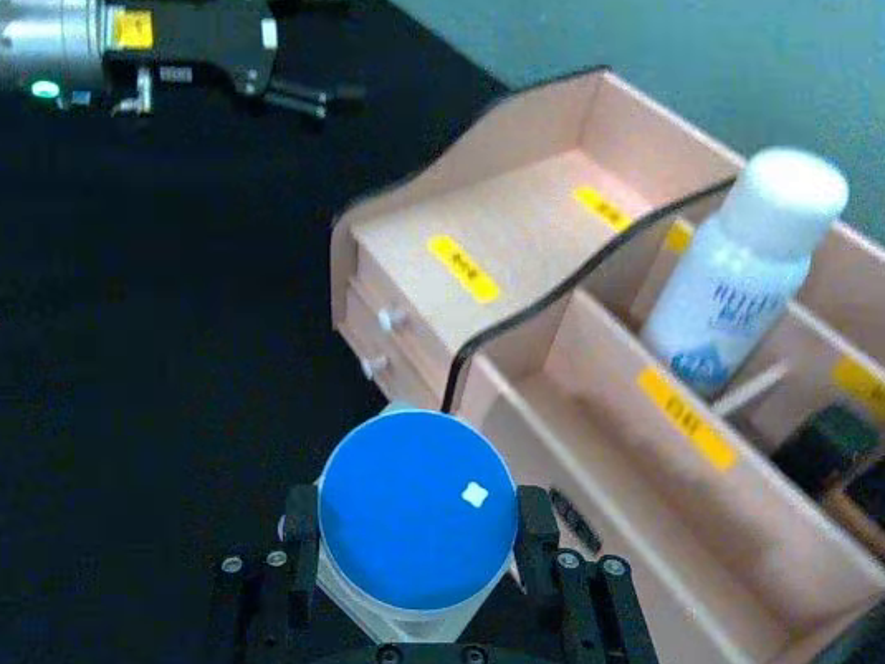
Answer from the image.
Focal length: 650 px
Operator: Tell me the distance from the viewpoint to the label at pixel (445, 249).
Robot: The depth is 35.1 cm.
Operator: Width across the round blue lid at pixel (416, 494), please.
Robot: My estimate is 4.6 cm.
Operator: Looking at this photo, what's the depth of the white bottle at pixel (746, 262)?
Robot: Estimated at 24.2 cm.
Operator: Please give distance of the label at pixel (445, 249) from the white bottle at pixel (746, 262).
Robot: I get 15.1 cm.
